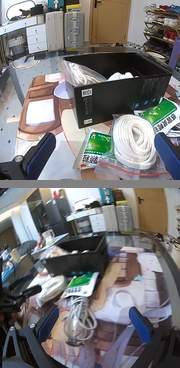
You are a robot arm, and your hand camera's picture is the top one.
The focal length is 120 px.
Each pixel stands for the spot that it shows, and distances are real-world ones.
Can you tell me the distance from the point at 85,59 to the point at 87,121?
0.424 feet

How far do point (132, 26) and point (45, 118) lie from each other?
108.36 inches

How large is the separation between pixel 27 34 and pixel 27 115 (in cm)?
197.7

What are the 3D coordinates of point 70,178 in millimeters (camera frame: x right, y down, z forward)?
(-27, 102, 108)

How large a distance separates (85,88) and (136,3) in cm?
275.6

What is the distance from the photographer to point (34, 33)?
1.65m

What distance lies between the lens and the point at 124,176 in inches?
3.62

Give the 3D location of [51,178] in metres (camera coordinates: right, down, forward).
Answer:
(-0.051, 0.103, 0.106)

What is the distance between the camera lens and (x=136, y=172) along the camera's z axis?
0.293 ft

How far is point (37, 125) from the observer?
0.18 m

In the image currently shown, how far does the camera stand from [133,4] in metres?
2.01

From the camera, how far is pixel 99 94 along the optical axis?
14.7 cm

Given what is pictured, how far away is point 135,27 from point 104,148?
2713 mm

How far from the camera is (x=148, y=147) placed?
11.0cm

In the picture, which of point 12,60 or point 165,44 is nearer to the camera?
point 165,44

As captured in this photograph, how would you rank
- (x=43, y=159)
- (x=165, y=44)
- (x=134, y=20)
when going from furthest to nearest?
(x=134, y=20), (x=165, y=44), (x=43, y=159)

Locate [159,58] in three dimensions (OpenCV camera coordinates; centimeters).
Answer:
(67.6, -33.2, 100.0)

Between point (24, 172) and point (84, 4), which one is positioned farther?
point (84, 4)

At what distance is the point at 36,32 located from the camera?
5.428ft

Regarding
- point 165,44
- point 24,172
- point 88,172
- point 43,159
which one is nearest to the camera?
point 24,172

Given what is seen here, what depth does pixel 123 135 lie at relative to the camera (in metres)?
0.12

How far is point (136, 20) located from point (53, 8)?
1700 millimetres

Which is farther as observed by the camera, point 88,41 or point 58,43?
point 88,41
